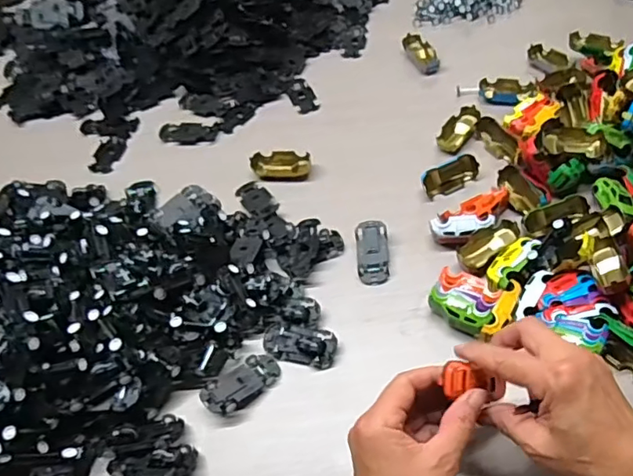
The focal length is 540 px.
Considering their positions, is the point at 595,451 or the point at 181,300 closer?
the point at 595,451

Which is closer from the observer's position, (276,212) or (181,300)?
(181,300)

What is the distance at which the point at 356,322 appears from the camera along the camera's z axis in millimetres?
486

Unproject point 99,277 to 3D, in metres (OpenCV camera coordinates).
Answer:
(-0.174, 0.039, 0.508)

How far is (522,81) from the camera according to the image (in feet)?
2.110

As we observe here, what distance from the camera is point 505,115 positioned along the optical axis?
1.944 feet

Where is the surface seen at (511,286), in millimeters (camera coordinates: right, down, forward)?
(172, 42, 448)

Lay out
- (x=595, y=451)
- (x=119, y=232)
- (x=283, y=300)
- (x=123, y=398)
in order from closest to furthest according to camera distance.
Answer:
(x=595, y=451)
(x=123, y=398)
(x=283, y=300)
(x=119, y=232)

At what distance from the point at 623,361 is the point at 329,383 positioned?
252 millimetres

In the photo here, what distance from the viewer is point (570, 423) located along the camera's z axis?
10.93 inches

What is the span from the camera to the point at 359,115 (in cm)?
66.9

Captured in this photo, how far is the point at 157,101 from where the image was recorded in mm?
760

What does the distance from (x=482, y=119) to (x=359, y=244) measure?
8.42 inches

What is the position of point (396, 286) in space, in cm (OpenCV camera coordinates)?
(7.7, 4.6, 50.5)

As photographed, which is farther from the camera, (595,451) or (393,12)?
(393,12)

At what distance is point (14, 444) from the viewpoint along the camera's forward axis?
42.3cm

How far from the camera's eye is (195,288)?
0.520 metres

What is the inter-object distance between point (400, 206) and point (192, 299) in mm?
222

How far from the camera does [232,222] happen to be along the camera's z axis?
22.17 inches

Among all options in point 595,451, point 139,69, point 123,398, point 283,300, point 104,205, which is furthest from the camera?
point 139,69

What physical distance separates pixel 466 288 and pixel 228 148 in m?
0.339

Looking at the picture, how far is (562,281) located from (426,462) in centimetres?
22.1

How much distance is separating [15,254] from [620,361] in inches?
20.60
